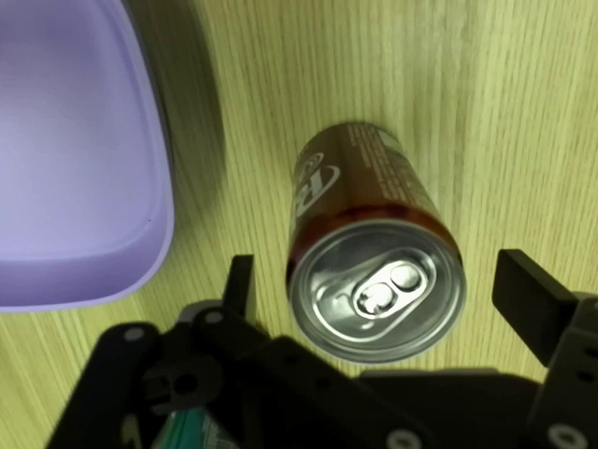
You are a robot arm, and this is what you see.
Operator: Along the viewing direction, how far away is the dark red soda can at pixel <367, 168>?
(A) 31.8 cm
(B) 16.2 cm
Robot: (B)
Operator: Can you tell how far pixel <427, 293> is from the camera?
(A) 28.4 cm
(B) 3.5 cm
(C) 7.1 cm
(D) 14.2 cm
Robot: (D)
Operator: Which is the more distant of pixel <448, 397> and pixel <228, 137>?
(A) pixel <228, 137>
(B) pixel <448, 397>
Robot: (A)
